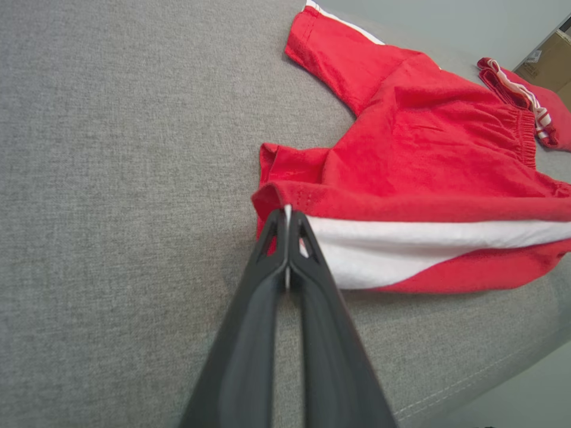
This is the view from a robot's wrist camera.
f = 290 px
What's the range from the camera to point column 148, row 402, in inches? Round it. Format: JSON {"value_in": 4}
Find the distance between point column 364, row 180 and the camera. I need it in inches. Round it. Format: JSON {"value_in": 7}
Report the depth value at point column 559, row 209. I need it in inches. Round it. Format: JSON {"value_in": 8}
